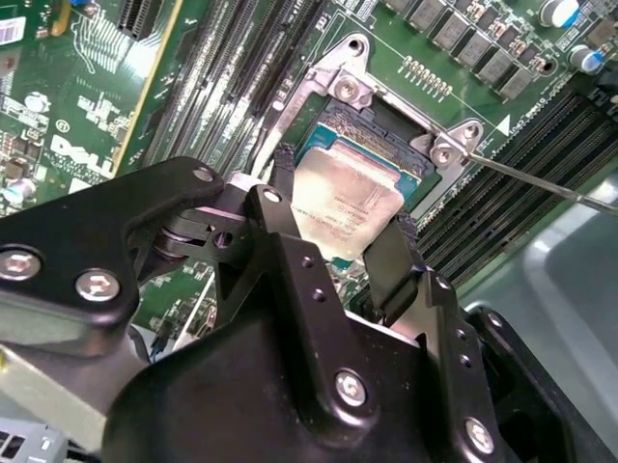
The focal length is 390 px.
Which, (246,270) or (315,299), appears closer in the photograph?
(315,299)

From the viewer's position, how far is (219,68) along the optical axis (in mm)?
137

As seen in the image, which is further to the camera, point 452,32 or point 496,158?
point 496,158

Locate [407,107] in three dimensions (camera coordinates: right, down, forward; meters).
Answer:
(0.037, -0.045, 0.141)

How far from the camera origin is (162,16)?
12.9 cm

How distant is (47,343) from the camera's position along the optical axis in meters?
0.057

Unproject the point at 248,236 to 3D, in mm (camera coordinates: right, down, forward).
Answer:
(-16, 2, 106)

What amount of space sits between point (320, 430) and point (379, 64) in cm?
12.2

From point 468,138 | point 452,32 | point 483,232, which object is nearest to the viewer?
point 452,32

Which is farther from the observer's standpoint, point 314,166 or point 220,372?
point 314,166

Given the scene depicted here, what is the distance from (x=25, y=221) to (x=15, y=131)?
123 millimetres

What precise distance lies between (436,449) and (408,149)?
112mm

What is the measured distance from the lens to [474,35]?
4.87 inches

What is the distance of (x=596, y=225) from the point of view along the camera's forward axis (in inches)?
6.32

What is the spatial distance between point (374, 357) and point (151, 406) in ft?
0.149

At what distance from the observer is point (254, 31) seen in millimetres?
130

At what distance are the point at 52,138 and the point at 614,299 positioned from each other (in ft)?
0.751

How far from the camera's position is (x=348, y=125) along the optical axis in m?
0.146

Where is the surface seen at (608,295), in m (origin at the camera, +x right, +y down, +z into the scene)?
(0.113, 0.025, 0.142)

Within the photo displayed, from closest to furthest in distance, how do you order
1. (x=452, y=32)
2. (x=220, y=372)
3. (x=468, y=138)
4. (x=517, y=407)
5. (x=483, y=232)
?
(x=220, y=372) < (x=517, y=407) < (x=452, y=32) < (x=468, y=138) < (x=483, y=232)

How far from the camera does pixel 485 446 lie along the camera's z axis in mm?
65

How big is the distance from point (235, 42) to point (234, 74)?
0.035 feet

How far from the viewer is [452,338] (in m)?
0.089
